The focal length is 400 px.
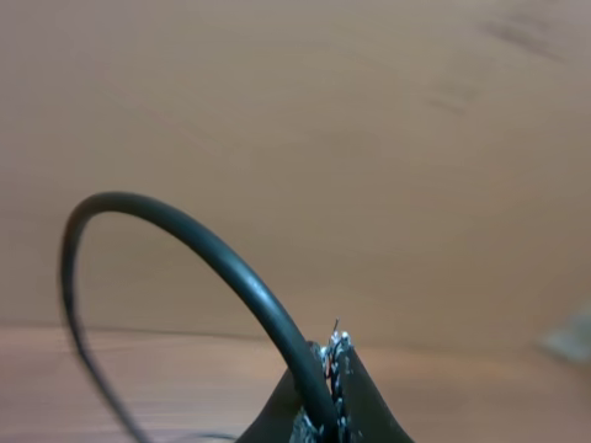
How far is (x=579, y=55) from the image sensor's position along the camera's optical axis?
0.481 metres

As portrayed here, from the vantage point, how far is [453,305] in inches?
31.13

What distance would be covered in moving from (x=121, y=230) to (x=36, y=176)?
11.9 centimetres

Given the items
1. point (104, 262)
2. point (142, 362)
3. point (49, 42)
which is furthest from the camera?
point (142, 362)

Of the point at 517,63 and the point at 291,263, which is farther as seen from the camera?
the point at 291,263

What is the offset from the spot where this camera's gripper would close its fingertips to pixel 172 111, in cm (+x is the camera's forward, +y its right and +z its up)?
(38.3, -14.8, 16.1)

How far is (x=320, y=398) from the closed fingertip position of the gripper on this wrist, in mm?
24

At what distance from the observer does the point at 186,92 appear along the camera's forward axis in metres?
0.465

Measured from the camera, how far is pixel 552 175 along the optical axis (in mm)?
603

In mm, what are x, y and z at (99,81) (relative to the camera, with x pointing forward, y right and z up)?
(448, -209, 150)

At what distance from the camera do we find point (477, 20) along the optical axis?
1.449ft

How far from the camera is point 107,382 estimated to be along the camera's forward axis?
0.640 metres

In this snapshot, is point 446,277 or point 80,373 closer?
point 80,373

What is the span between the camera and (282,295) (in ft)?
2.313

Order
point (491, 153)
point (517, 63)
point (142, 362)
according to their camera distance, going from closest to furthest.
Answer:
point (517, 63), point (491, 153), point (142, 362)

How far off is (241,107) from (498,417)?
796mm

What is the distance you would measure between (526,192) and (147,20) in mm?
585

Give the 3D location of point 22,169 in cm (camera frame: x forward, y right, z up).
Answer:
(50.4, -32.2, 6.2)

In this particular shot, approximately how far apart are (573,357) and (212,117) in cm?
103.3

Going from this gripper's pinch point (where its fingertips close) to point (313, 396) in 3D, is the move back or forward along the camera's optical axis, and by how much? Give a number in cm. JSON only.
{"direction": "back", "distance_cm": 2.4}

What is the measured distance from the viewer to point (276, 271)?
665 millimetres

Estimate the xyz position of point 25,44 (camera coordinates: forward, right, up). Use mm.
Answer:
(420, -266, 175)

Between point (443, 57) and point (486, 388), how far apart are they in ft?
2.385

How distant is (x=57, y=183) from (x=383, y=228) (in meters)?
0.452

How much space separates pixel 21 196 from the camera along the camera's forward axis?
1.729 feet

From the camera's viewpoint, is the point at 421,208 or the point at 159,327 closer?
the point at 421,208

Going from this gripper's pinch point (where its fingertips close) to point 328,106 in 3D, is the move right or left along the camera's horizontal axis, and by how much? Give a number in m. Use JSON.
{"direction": "right", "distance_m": 0.033}
